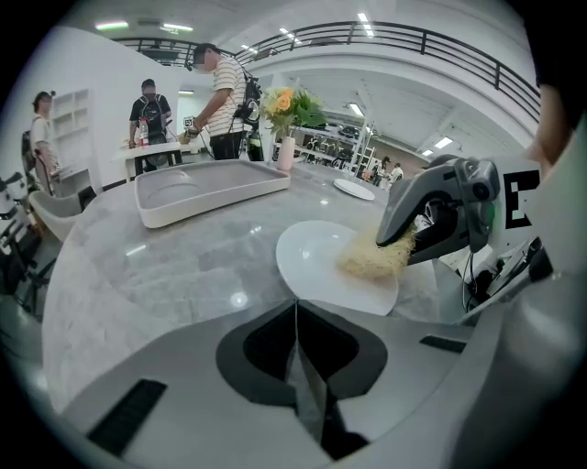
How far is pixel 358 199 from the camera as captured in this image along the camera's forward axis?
1.337ft

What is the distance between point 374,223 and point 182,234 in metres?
0.357

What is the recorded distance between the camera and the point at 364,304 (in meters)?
0.120

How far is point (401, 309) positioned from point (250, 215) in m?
0.239

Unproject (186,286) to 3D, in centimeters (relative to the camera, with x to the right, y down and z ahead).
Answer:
(-9.7, 4.8, 10.2)

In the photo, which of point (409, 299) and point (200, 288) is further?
point (409, 299)

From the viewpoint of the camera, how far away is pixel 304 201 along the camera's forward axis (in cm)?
29.5

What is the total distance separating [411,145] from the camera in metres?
3.446

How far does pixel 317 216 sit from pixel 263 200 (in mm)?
109

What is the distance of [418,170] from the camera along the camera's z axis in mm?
3594

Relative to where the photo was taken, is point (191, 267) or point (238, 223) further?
point (238, 223)

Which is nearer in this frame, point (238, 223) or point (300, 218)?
point (238, 223)

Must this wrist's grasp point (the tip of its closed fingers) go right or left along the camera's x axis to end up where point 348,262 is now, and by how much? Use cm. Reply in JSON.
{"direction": "right", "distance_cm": 5.2}

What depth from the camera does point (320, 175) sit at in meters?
0.557

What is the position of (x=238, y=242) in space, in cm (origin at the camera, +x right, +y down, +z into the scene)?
(-6.8, 1.1, 16.0)

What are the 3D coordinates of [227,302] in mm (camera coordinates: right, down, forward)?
(-57, 59, 102)

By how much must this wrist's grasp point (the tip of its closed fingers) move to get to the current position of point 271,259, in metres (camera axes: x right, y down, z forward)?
(-0.033, -0.024, 0.040)

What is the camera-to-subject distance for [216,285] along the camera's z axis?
0.367ft

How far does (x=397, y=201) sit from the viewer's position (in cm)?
11.7

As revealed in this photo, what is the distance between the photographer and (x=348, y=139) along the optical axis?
1.999 metres

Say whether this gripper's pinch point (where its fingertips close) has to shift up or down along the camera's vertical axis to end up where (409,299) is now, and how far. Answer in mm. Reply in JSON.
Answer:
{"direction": "down", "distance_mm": 32}

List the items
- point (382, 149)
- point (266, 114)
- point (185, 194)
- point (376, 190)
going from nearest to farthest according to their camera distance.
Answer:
point (185, 194)
point (266, 114)
point (376, 190)
point (382, 149)

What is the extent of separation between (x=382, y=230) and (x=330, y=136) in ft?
8.972

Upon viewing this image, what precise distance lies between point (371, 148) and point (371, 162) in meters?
0.595

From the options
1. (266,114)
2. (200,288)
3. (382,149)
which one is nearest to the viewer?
(200,288)

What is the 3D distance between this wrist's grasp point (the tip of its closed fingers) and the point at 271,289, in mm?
31

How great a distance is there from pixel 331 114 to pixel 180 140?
2.556 m
